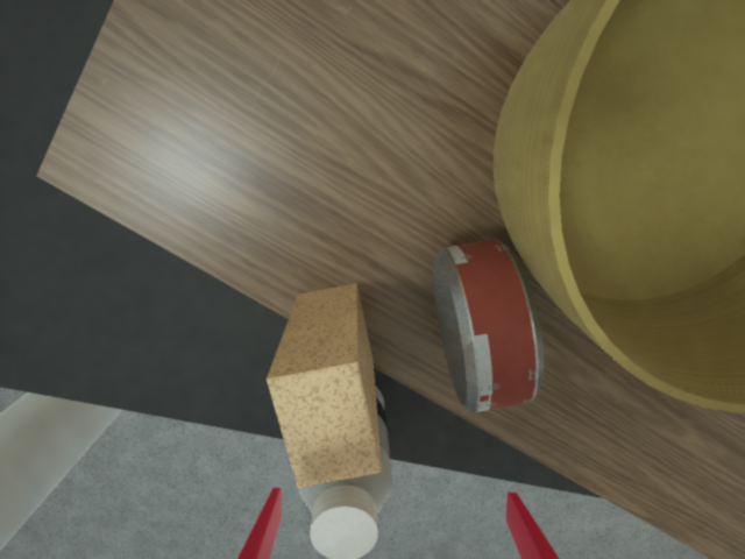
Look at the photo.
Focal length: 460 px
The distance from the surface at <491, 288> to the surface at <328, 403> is 85 millimeters.
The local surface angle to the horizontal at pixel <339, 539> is 0°.
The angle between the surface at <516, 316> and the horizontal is 25°.
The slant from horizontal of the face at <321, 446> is 0°.
